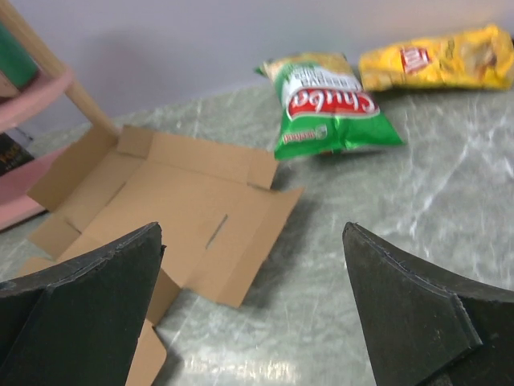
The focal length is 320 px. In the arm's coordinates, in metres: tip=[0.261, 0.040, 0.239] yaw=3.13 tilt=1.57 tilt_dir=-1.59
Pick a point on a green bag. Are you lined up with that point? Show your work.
Green bag: at (329, 117)
Spot straight below the gripper: (335, 351)
Gap right in the picture ≈ 0.043 m
Gap up in the picture ≈ 0.264 m
Picture right, in the arm's axes = (cos(yaw), sin(yaw)) = (cos(3.13), sin(3.13)) = (-1.000, 0.012)
Picture up, in the arm's axes = (-sin(yaw), cos(yaw)) = (-0.012, -1.000)
Move = gap right · picture right + gap up · picture up = 0.043 · (-1.000, 0.012) + 0.264 · (-0.012, -1.000) = (-0.046, -0.263) m
Target = tip + move = (0.261, 0.040) + (-0.046, -0.263) = (0.215, -0.223) m
Distance to move = √((-0.046)² + (-0.263)²) = 0.267 m
Lined up (within 0.02 m)? 0.267 ≥ 0.02, so no
